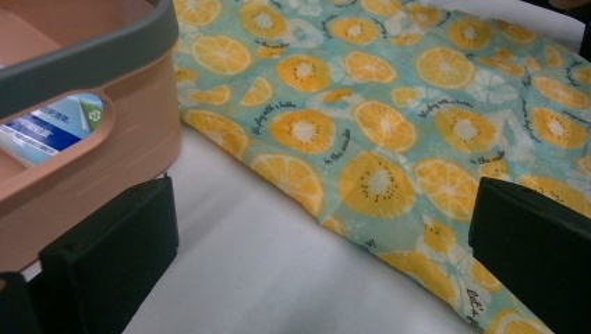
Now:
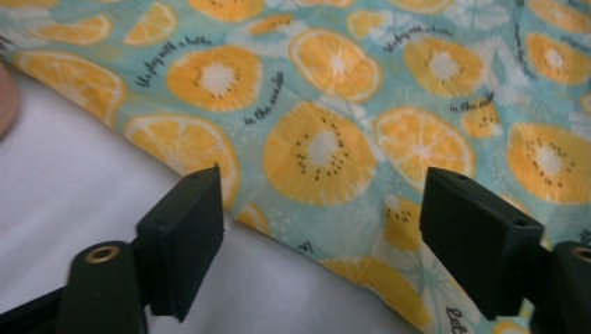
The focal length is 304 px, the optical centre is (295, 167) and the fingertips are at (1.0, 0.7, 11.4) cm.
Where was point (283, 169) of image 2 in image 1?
[352, 193]
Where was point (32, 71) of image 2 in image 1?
[192, 122]
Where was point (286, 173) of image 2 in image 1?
[355, 196]
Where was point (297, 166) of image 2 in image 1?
[362, 192]
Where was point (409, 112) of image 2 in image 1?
[439, 161]
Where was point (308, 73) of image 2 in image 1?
[366, 130]
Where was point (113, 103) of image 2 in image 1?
[244, 144]
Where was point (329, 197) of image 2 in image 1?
[385, 213]
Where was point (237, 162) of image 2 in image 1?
[322, 187]
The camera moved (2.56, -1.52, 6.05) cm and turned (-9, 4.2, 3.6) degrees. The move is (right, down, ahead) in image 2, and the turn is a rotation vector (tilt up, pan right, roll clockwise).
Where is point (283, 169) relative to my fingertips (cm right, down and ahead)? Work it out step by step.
Match in image 1: (352, 193)
Lens distortion: small
Without the rotation = (352, 193) rotated by (9, -4.2, -3.6) degrees = (329, 142)
Disparity in x = 329 − 283 = 46 px
Pixels from centre = 329 − 295 = 34 px
Depth = (focal length × move right − pixels from centre × move ahead) / disparity = (304 × 2.56 − 34 × 6.05) / 46 = (778.24 − 205.7) / 46 = 572.54 / 46 = 12.4 cm
Right of the camera = (x − centre x) × depth / focal length = (283 − 295) × 12.4 / 304 = -0.5 cm
Down from the camera = (y − centre y) × depth / focal length = (169 − 167) × 12.4 / 304 = 0.1 cm
Offset = (right, down, depth) − fingertips = (-0.5, 0.1, 12.4) − (1.0, 0.7, 11.4) = (-1.5, -0.6, 1.0) cm
Between the fingers? maybe
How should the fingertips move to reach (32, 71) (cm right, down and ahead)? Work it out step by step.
Match in image 1: (192, 122)
Lens distortion: small
Without the rotation = (192, 122) rotated by (9, -4.2, -3.6) degrees = (158, 77)
Disparity in x = 158 − 32 = 126 px
Pixels from centre = 158 − 295 = -137 px
Depth = (focal length × move right − pixels from centre × move ahead) / disparity = (304 × 2.56 − (-137) × 6.05) / 126 = (778.24 − (-828.85)) / 126 = 1607.09 / 126 = 12.8 cm
Right of the camera = (x − centre x) × depth / focal length = (32 − 295) × 12.8 / 304 = -11.1 cm
Down from the camera = (y − centre y) × depth / focal length = (71 − 167) × 12.8 / 304 = -4.0 cm
Offset = (right, down, depth) − fingertips = (-11.1, -4.0, 12.8) − (1.0, 0.7, 11.4) = (-12.1, -4.7, 1.4) cm
Between the fingers? no
